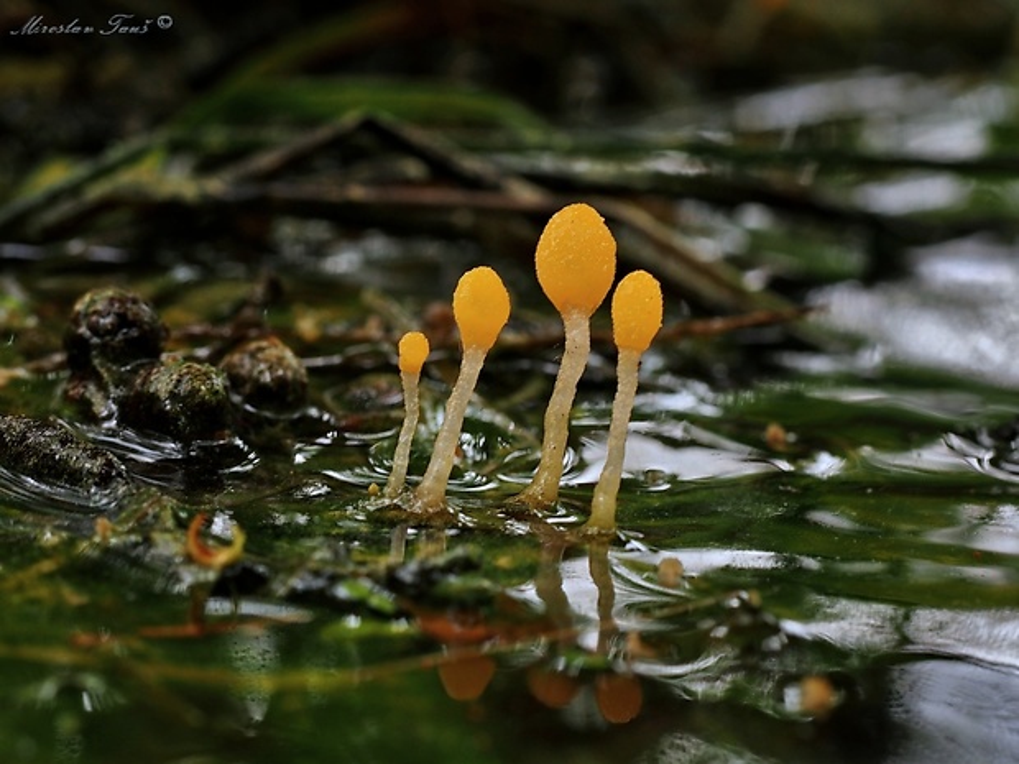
How far would I have to move to get from the yellow fungal cap at pixel 576,260 to the small yellow mushroom at pixel 577,299 in a straight line? [centimetres] Reply in plain English. Answer: I'd say 0.5 cm.
Range to the yellow fungal cap at pixel 576,260? [centimetres] Reply in plain English. Answer: About 17.2 cm.
How far is the small yellow mushroom at pixel 577,299 from me, looking through this camera? [centimetres] Reply in plain English. Answer: Roughly 17.5 cm.
Estimate the real-world distance between the surface at 977,539 and the surface at 533,574. [centimetres] Reply in plain English. Answer: 5.0 cm or so.
Distance of the surface at 533,574 from the lens? [centimetres] Reply in plain English. Answer: That's 16.1 cm.
Give an estimate of the distance between the surface at 549,616 and the surface at 1001,605. [centimetres] Reply in plain English. Answer: 4.4 cm or so.
How much further away from here is the surface at 977,539 than the surface at 549,616? [centimetres] Reply in plain English. Answer: 2.4 cm.
What's the distance from my viewpoint to the surface at 1001,605? [centimetres] Reply in plain English. Answer: The surface at 1001,605 sits about 16.2 cm away.
